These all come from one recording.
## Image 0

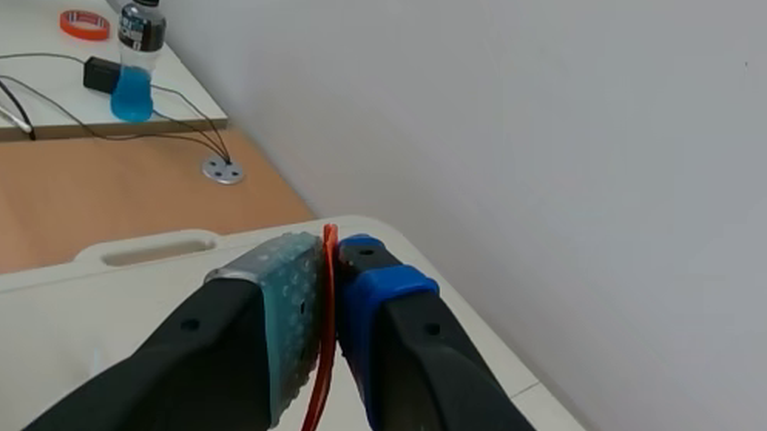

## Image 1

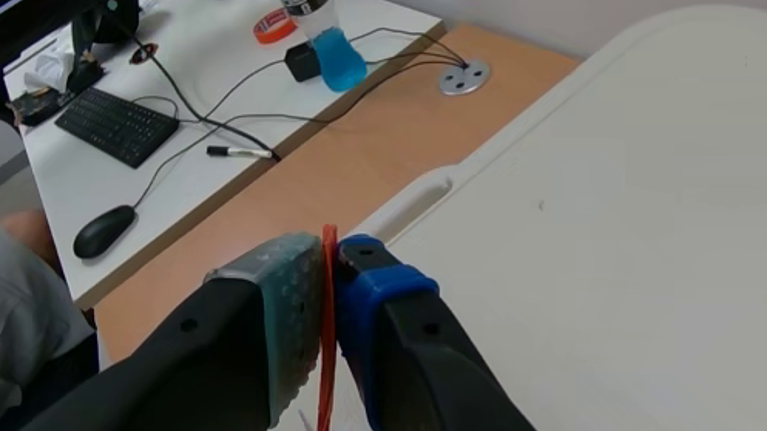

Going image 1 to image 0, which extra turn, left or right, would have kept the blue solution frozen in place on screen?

left

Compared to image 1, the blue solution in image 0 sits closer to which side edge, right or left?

left

